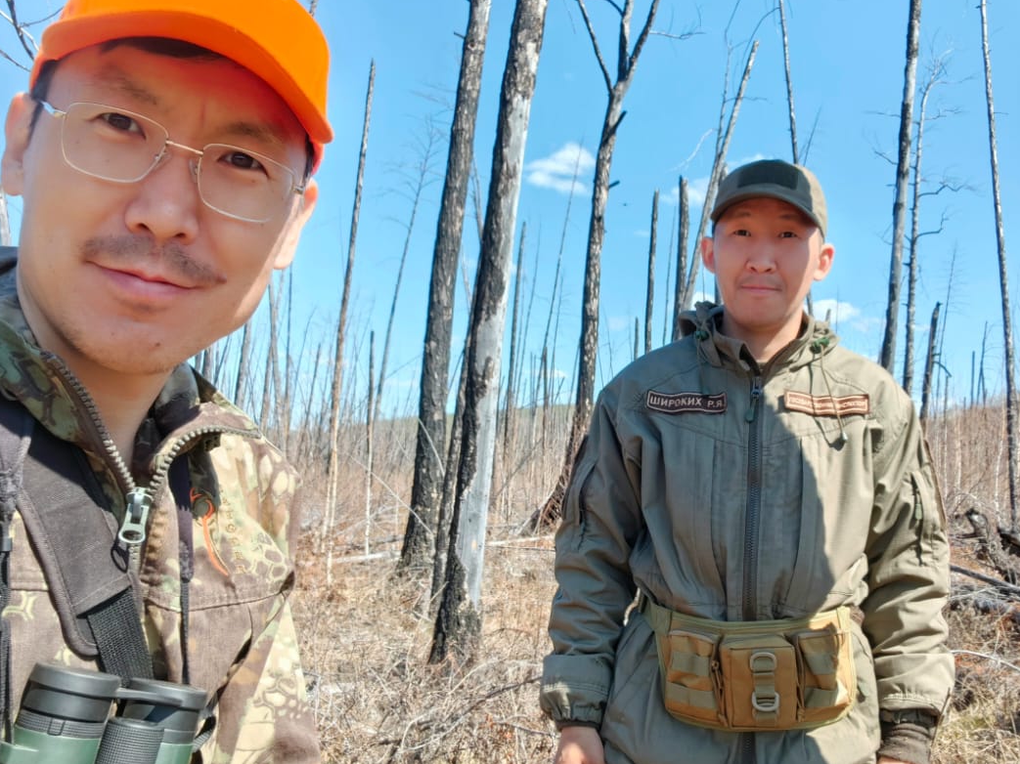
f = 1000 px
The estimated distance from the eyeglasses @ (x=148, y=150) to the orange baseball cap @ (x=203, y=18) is 7.4cm.
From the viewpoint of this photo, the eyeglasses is 52.4cm away.
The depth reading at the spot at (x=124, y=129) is 52.1cm.
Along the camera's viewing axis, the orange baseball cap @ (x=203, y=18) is 51.3cm out.
